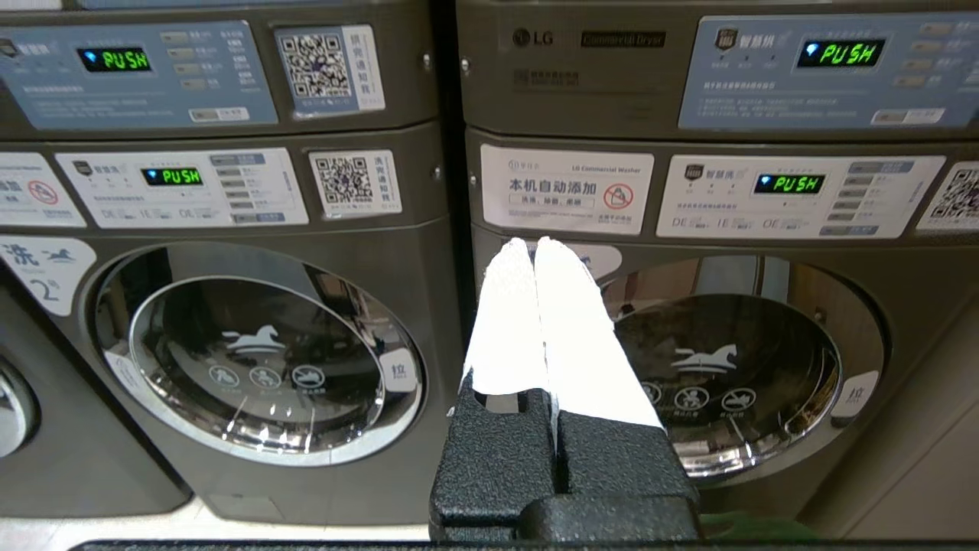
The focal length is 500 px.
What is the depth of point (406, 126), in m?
0.582
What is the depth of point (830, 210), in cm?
58.5
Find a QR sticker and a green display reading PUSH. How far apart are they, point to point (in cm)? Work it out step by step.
QR sticker: pixel (310, 50), depth: about 51.9 cm
Green display reading PUSH: pixel (824, 52), depth: about 47.1 cm
Gap across the image: about 50.7 cm
Depth gap = 51.9 - 47.1 = 4.8 cm
Total distance = sqrt(gap across the image^2 + depth gap^2) = sqrt(50.7^2 + 4.8^2) = 50.9 cm
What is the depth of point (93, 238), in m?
0.675
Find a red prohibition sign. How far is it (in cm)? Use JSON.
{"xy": [616, 196], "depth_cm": 58.9}
